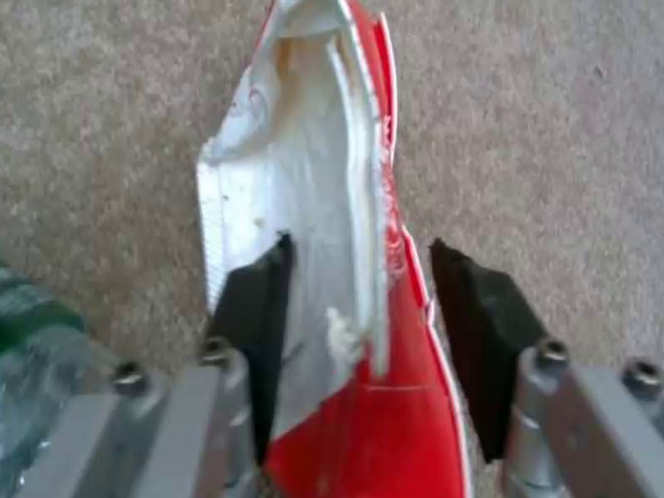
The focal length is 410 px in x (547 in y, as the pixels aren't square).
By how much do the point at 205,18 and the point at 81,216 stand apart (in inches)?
3.15

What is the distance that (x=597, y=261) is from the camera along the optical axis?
0.724 feet

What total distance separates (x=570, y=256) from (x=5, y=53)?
0.256 m

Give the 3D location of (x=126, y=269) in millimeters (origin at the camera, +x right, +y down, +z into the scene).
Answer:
(-68, 5, 135)

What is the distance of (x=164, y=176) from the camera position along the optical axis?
14.8 centimetres

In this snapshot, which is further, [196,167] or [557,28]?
[557,28]

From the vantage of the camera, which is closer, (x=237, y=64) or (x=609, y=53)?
(x=237, y=64)

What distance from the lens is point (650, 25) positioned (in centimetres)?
33.5

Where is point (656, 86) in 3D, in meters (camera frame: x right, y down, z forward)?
(0.246, -0.092, 0.308)

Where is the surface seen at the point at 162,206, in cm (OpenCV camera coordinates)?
(-6.0, -1.1, 14.5)

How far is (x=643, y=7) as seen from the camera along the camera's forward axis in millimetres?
340

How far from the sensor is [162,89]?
0.157 m

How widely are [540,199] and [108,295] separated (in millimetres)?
206

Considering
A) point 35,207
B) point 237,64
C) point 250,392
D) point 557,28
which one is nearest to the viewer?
point 250,392

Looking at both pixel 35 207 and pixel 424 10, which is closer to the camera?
pixel 35 207

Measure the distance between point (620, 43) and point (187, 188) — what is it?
12.94 inches

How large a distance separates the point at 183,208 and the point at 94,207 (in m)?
0.029

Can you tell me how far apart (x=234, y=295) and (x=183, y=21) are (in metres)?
0.112

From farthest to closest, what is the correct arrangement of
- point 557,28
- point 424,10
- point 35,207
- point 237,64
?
point 557,28, point 424,10, point 237,64, point 35,207

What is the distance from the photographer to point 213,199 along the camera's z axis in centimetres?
14.6

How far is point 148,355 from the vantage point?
0.130m

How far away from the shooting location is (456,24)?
0.236m

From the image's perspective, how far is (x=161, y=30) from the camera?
0.538 feet
